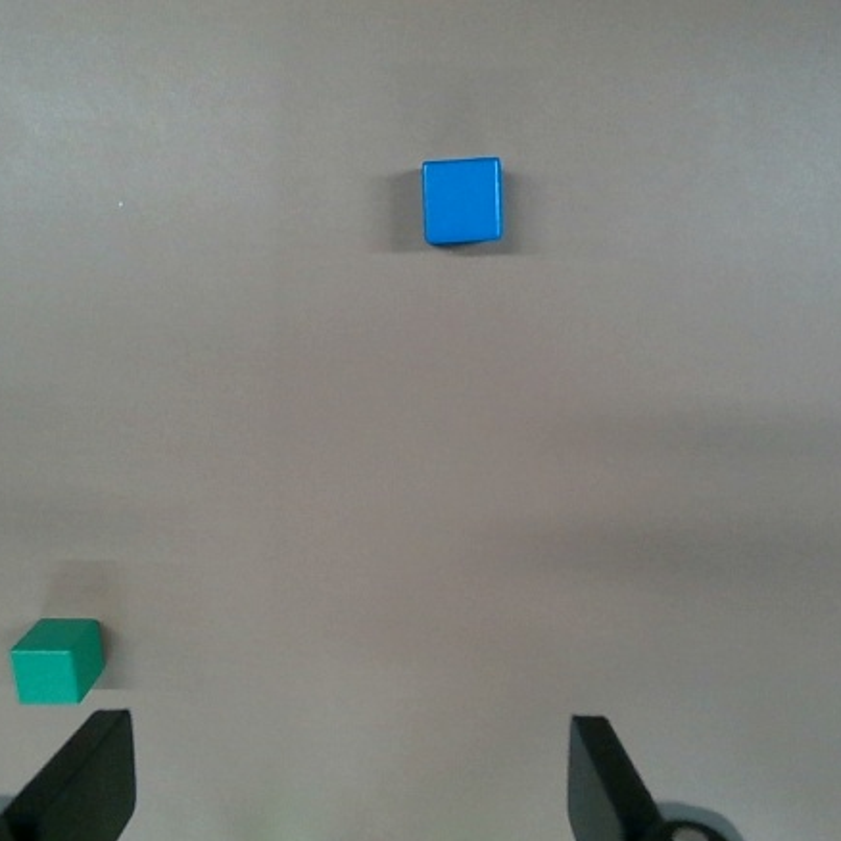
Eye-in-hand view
> Which direction along each gripper axis, and how far, to get the fingertips on the blue block seen at 461,187 (inches)? Digits only. Use signs: + is right and up and forward.
(1.9, 7.8, 12.8)
